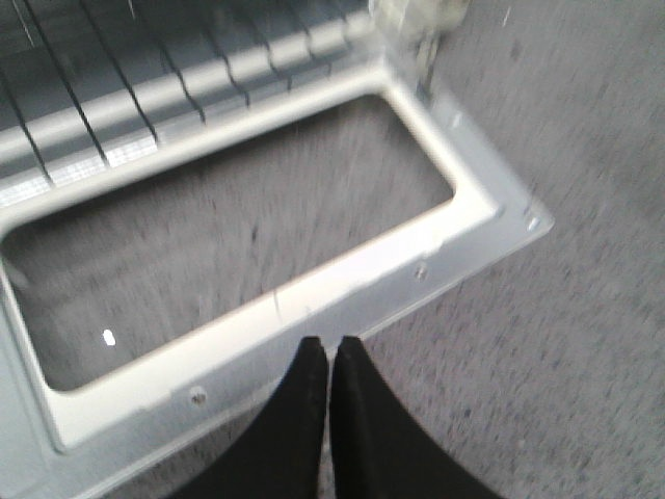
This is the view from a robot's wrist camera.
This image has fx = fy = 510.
How far away does pixel (648, 313) sit from the point where this was shot, in centimeters?
29.7 cm

I'd like the distance from the camera to pixel (595, 192). Give it in centimeters.
33.9 cm

Find the distance between pixel (408, 378) and the camera. Give it in centimeters.
26.3 cm

Quick one: pixel (130, 314) nearer the lens than pixel (488, 71)? Return a boolean.
true

